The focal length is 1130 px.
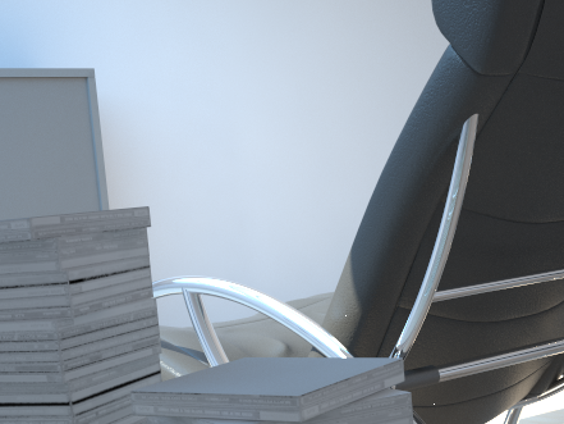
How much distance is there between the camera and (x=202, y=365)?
7.20 feet

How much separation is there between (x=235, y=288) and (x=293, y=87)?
4.53 meters

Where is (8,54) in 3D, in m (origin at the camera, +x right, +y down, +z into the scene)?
(-1.28, -0.73, 5.34)

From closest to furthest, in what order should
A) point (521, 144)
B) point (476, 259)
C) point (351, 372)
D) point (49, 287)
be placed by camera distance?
1. point (351, 372)
2. point (49, 287)
3. point (521, 144)
4. point (476, 259)

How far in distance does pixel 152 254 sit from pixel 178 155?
1.75ft

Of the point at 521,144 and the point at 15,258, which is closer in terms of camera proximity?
the point at 15,258

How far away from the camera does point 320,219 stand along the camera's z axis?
6.44m

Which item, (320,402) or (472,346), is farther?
(472,346)

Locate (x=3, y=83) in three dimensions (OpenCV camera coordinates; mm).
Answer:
(-1185, -541, 4844)

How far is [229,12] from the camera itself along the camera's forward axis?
6123 mm

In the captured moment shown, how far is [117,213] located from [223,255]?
518 cm

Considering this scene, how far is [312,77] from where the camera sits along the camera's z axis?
6.45 m

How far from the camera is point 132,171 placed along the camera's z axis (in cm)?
571

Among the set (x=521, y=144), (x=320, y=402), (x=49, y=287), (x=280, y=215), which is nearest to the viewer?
(x=320, y=402)

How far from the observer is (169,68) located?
19.3 feet

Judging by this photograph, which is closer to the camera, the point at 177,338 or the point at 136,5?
the point at 177,338

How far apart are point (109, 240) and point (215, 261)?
516 cm

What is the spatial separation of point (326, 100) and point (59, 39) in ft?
5.49

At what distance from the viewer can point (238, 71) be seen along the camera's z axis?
614cm

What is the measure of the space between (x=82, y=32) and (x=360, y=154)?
186 cm

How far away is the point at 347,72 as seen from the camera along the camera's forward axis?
21.7 feet

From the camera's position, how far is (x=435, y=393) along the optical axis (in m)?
1.95

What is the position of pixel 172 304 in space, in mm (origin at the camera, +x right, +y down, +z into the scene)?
(-567, 474, 5812)
